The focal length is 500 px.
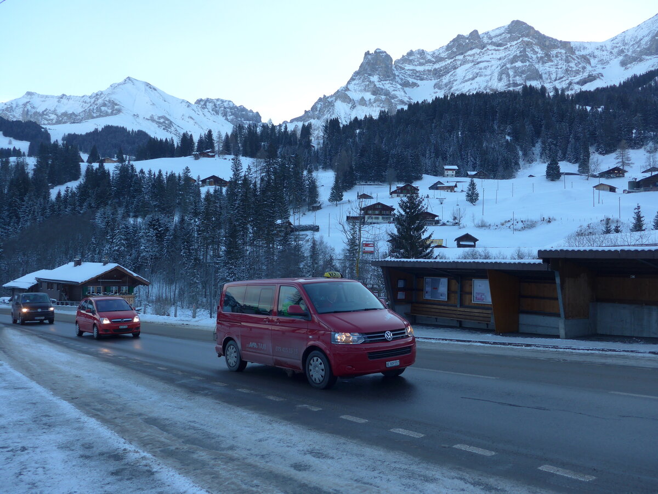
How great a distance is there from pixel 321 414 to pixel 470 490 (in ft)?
10.8

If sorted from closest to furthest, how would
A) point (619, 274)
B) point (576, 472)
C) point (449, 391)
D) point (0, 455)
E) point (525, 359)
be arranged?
point (576, 472), point (0, 455), point (449, 391), point (525, 359), point (619, 274)

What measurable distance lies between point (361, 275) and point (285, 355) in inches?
2227

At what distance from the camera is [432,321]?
75.0ft

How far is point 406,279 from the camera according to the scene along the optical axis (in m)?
23.3

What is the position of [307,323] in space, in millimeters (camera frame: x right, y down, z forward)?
(-384, 1390, 9164)

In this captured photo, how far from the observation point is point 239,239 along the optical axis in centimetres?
7806

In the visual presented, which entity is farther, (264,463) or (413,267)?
(413,267)

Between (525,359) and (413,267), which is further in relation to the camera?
(413,267)

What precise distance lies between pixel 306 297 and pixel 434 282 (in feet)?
45.6

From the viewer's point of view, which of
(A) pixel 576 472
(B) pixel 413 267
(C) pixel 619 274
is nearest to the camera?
(A) pixel 576 472

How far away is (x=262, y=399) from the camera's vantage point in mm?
8578

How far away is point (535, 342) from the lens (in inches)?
642

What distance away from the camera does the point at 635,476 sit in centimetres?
475

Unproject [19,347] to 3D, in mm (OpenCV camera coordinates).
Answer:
(-10616, 3432, 17297)

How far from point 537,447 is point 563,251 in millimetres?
11329

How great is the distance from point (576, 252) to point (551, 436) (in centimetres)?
1060

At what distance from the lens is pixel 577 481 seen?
184 inches

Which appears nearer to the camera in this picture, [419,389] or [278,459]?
[278,459]

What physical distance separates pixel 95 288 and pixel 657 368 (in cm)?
6302

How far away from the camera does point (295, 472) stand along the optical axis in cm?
511

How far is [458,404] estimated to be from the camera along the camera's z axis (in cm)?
779

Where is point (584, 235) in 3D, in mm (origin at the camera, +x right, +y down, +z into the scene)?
(33655, -1482, 66500)
